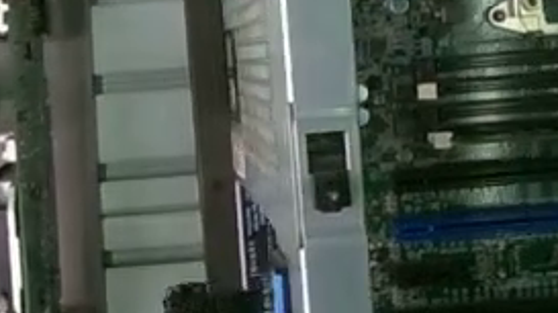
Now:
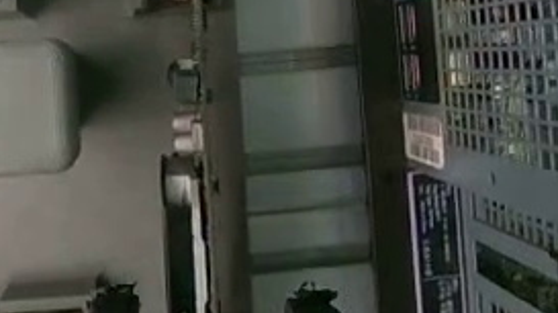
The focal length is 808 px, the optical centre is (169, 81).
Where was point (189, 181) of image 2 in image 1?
[9, 187]
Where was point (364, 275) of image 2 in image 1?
[201, 270]
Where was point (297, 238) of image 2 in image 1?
[144, 237]
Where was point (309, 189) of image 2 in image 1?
[155, 194]
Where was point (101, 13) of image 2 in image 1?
out of view
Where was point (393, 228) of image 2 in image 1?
[222, 230]
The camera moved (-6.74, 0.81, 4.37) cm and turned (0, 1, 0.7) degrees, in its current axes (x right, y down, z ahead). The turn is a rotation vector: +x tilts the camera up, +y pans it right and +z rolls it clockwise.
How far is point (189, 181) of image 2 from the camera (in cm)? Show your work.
In image 1: (9, 187)
Lens distortion: small
Without the rotation = (9, 187) rotated by (0, -1, -0.7) degrees = (-4, 189)
Parallax in x = -4 - 189 = -193 px
Pixels from centre = -4 - 169 = -173 px
Depth = (focal length · move right - pixels from centre · move ahead) / parallax = (808 · (-6.74) - (-173) · 4.37) / (-193) = (-5445.92 - (-756.01)) / (-193) = -4689.91 / (-193) = 24.3 cm
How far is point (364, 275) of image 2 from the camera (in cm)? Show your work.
In image 1: (201, 270)
Lens distortion: small
Without the rotation = (201, 270) rotated by (0, -1, -0.7) degrees = (189, 270)
Parallax in x = 189 - 364 = -175 px
Pixels from centre = 189 - 169 = 20 px
Depth = (focal length · move right - pixels from centre · move ahead) / parallax = (808 · (-6.74) - 20 · 4.37) / (-175) = (-5445.92 - 87.4) / (-175) = -5533.32 / (-175) = 31.6 cm
